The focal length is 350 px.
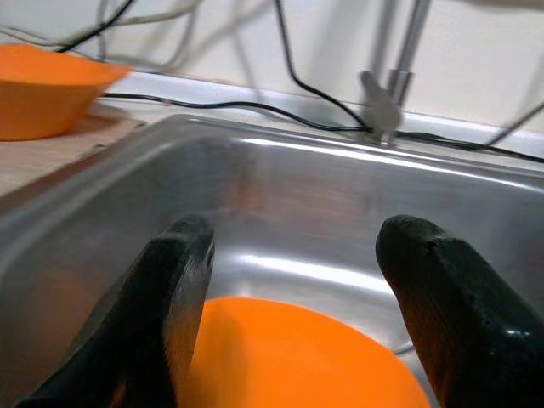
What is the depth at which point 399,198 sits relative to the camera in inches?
15.97

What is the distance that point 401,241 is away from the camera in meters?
0.089

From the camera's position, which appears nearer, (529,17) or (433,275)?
(433,275)

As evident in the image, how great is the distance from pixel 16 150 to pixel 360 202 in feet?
1.125

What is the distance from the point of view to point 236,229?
423 mm

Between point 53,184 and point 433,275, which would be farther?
point 53,184

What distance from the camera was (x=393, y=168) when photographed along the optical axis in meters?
0.396

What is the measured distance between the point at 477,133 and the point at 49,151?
50.4 cm

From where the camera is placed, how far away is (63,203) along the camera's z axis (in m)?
0.206

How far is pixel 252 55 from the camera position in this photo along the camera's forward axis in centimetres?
46.8

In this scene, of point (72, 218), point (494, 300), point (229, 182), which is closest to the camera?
point (494, 300)

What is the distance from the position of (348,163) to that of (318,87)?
0.140 meters

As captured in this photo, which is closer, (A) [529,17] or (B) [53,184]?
(B) [53,184]

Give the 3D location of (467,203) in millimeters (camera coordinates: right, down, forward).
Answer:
(230, 5, 396)

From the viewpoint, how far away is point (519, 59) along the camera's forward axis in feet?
1.422

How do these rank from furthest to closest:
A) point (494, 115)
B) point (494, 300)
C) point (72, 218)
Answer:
point (494, 115) → point (72, 218) → point (494, 300)

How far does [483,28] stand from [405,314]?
475 mm

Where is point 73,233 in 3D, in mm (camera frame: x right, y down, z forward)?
(-123, 21, 211)

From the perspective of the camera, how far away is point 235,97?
0.483 meters

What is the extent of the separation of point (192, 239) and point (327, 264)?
1.262ft

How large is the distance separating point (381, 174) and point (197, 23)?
313 mm

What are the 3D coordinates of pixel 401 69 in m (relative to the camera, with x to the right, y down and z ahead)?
(0.152, -0.151, 0.394)

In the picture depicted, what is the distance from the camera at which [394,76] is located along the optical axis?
399 millimetres
